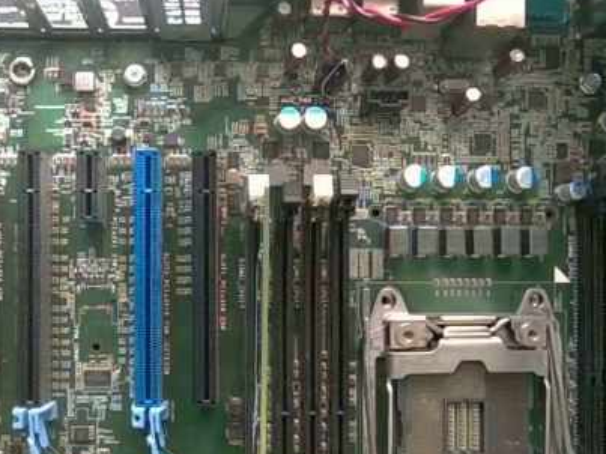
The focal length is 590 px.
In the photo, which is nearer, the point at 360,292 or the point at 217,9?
the point at 217,9

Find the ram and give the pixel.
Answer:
(263, 338)

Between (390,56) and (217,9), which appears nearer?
(217,9)

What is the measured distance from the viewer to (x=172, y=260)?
0.696 feet

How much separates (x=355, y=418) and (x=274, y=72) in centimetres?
13.1

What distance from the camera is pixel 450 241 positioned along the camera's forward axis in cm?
22.4

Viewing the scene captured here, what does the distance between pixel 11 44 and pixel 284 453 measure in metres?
0.179

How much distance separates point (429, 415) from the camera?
21.8cm

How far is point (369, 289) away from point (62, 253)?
0.370 feet

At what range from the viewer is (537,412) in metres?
0.225

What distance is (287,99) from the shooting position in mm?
225

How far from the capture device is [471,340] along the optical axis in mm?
220

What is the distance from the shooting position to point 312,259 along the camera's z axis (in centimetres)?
21.8

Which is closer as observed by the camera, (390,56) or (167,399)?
(167,399)

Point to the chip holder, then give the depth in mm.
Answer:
[466,429], 220 mm

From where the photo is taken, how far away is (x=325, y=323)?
215mm

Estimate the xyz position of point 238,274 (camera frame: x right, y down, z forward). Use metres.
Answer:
(-0.024, 0.017, 0.215)

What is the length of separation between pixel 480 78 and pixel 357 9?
5.9 cm

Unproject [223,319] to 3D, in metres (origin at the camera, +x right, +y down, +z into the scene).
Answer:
(-0.029, 0.034, 0.213)
